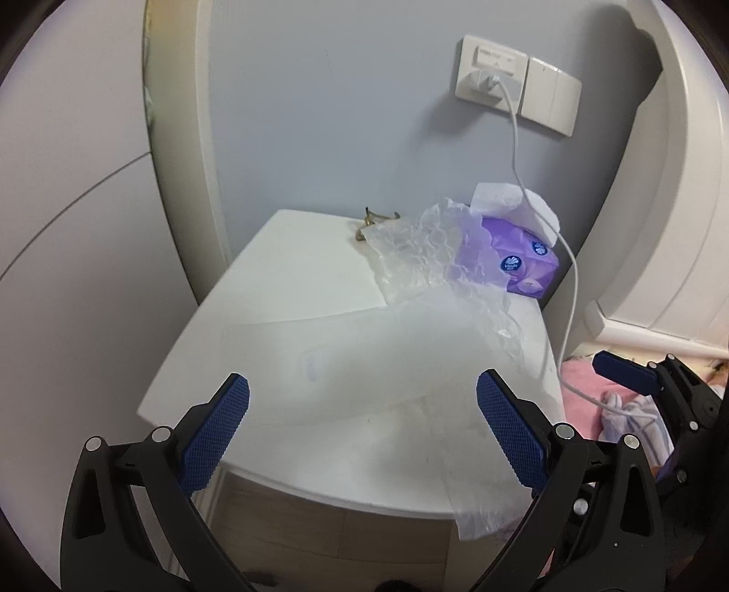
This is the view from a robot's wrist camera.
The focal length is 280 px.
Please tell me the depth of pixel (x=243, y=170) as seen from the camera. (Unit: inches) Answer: 14.4
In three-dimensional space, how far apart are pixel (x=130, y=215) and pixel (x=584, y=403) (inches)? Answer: 25.2
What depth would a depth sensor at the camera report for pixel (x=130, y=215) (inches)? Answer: 10.5
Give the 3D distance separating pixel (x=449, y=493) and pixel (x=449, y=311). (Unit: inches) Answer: 6.9
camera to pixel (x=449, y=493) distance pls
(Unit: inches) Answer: 6.4
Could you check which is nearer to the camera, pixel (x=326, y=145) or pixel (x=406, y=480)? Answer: pixel (x=406, y=480)
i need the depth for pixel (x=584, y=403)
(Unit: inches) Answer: 10.0
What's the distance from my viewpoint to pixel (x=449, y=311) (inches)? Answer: 10.9
